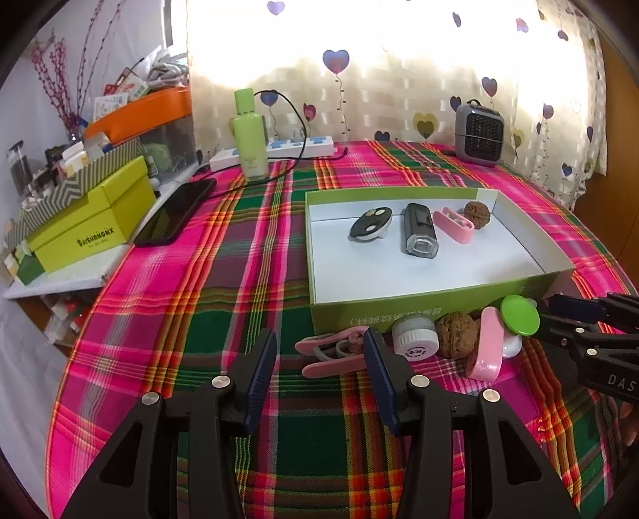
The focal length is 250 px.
Q1. Checking: how far is point x=268, y=294 from my camera right now, in cm?
A1. 18.7 cm, roughly.

Q2. Compared to point x=204, y=315, how much farther from the lens is point x=383, y=139, in cm?
A2. Roughly 36.0 cm farther from the camera.

Q3. Is point x=408, y=197 farther from the camera than point x=375, y=325, or is it the other way around?
A3. I think point x=408, y=197.

Q4. Estimate the camera's range to point x=384, y=478. Use cm.
A4. Approximately 8.8 cm.

